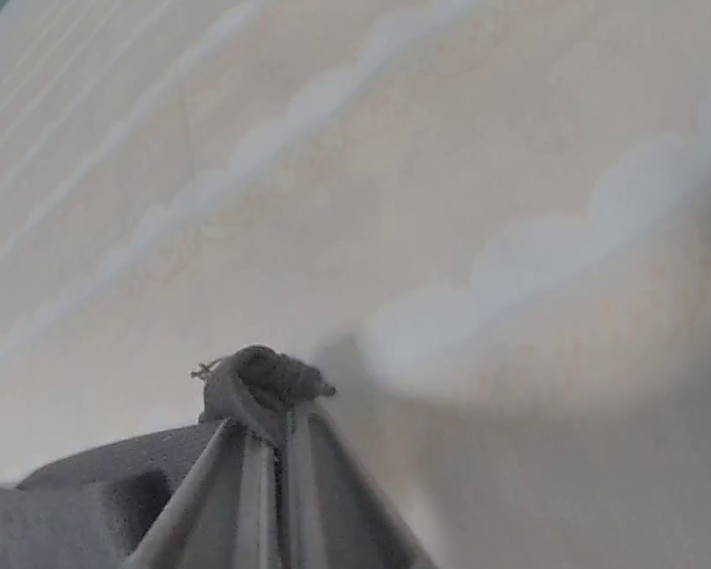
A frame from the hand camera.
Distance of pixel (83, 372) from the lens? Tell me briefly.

The range from the camera to pixel (83, 372) is 16.2 cm.

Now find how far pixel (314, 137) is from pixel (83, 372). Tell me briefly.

The distance of pixel (83, 372) from pixel (314, 137) is about 12.6 cm.

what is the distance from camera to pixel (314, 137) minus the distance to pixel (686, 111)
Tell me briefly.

Relative to pixel (686, 111), pixel (314, 137) is further back by 4.9 cm.

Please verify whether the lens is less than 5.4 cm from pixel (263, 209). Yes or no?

no

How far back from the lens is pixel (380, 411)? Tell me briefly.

Relative to the camera, pixel (380, 411) sits at a depth of 10.4 cm.

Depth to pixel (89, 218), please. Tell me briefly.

The depth of pixel (89, 218) is 19.1 cm.

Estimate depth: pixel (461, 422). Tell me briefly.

Relative to the camera, pixel (461, 422) sits at a depth of 9.5 cm.

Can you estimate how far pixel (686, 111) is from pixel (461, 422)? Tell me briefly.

Pixel (686, 111) lies at a distance from pixel (461, 422) of about 7.8 cm.

